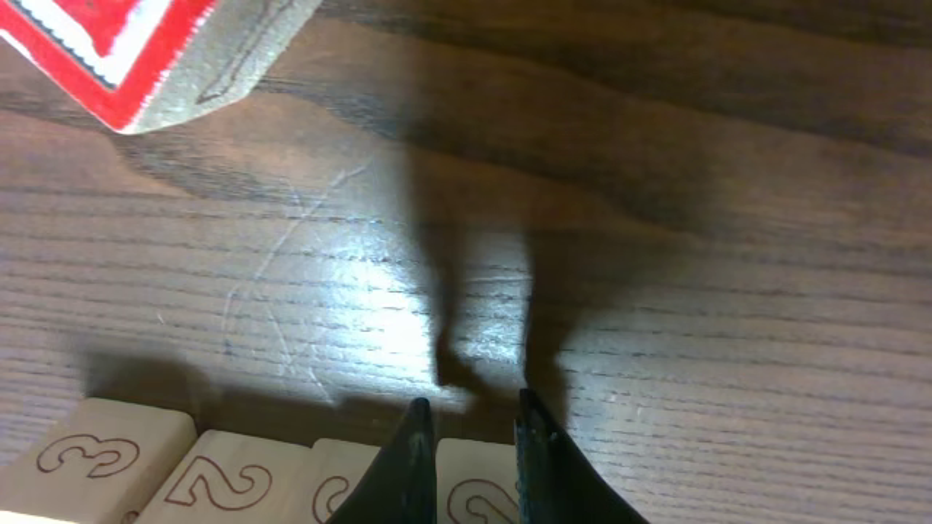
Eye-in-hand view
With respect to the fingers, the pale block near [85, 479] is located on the left.
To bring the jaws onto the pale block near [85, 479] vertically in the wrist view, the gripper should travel 0.012 m down.
